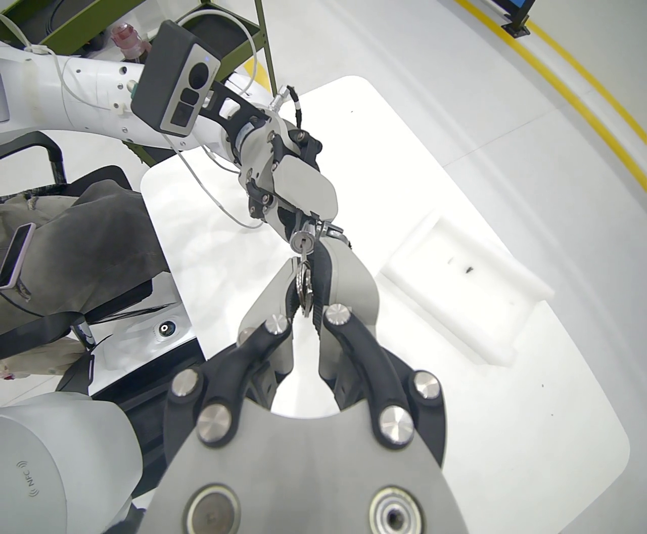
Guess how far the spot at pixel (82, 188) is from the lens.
Around 69.5 cm.
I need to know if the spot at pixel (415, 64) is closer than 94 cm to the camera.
No.
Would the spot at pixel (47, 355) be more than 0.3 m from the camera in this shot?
Yes.
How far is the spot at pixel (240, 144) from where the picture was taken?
Around 24.8 cm.
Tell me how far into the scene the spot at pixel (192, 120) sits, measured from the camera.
Around 18.8 cm.
